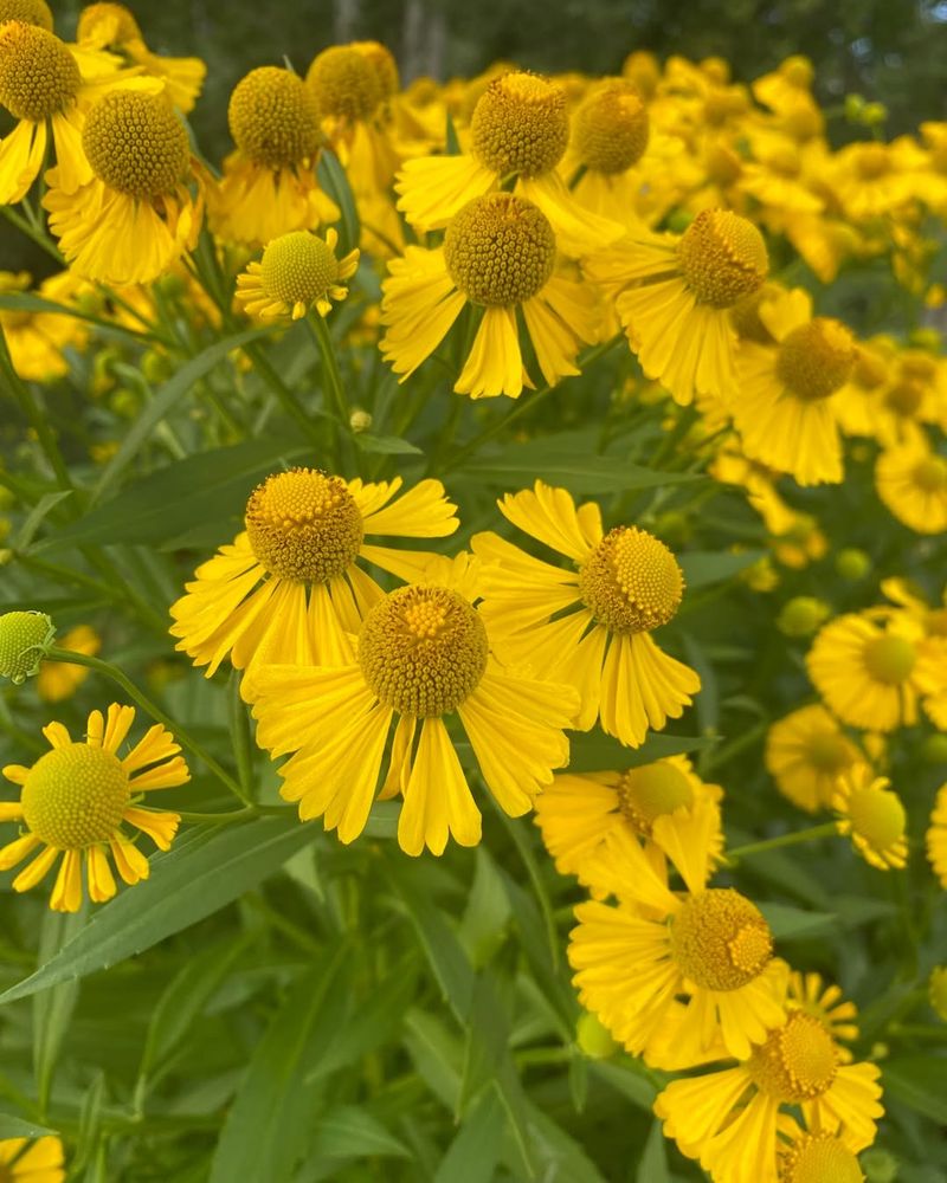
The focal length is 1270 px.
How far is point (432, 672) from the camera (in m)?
0.15
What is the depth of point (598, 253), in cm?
19.5
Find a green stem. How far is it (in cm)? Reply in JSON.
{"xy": [150, 710], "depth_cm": 15.4}
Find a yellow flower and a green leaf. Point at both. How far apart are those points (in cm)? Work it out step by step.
Yellow flower: pixel (419, 695), depth ≈ 15.6 cm
Green leaf: pixel (181, 496), depth ≈ 19.3 cm
Gap across the image ≈ 4.6 cm
Depth gap = 19.3 - 15.6 = 3.7 cm
Total distance = √(gap across the image² + depth gap²) = √(4.6² + 3.7²) = 5.9 cm
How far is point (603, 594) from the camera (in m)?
0.18
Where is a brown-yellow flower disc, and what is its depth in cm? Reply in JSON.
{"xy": [423, 651], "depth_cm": 15.2}
